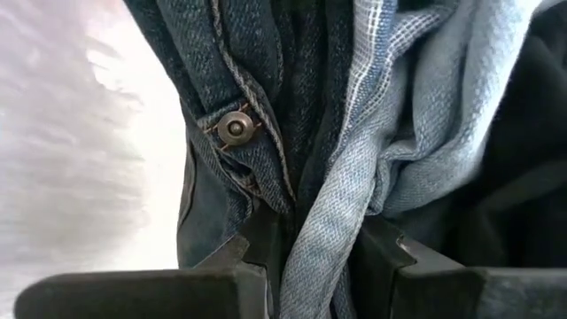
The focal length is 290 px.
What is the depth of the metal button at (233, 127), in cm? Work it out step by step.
Physical size ≈ 1.1 cm
Edge pixels: (218, 130), (253, 125)
Size in the image = √((253 − 218)² + (130 − 125)²) = 35 px
Depth = focal length × physical size / size in the image = 290 × 1.1 / 35 = 9.1 cm
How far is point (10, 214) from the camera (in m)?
0.190
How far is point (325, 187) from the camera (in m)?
0.081
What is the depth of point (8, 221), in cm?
18.9
